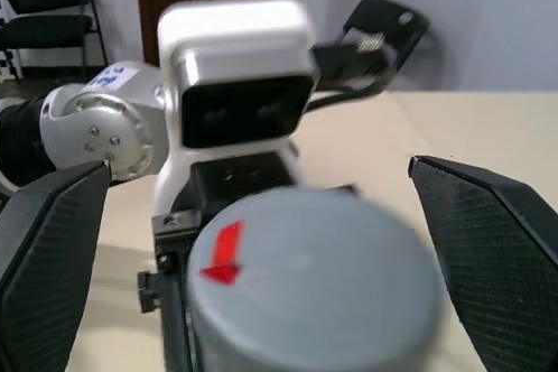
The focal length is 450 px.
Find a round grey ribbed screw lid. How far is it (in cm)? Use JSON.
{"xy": [321, 313], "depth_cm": 7.0}
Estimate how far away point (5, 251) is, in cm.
6.2
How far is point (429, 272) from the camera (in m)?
0.080
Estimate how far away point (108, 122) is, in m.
0.233
